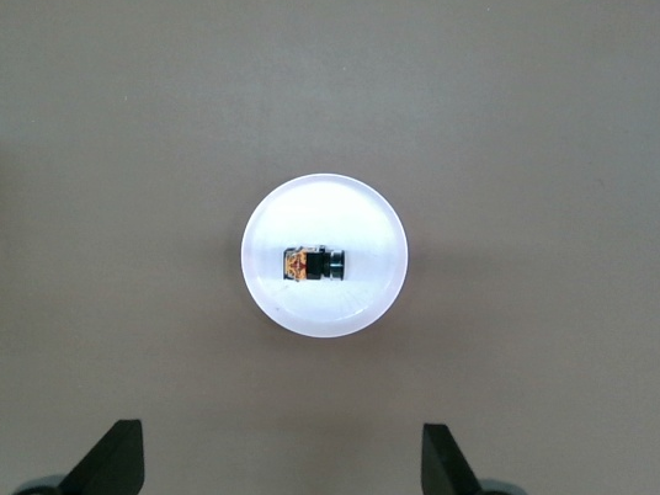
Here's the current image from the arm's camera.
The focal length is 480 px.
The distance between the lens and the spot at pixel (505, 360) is 564 millimetres.
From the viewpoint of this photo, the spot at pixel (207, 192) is 535 millimetres away.
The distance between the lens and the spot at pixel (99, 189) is 534 millimetres.
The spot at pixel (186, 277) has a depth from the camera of 551 millimetres.
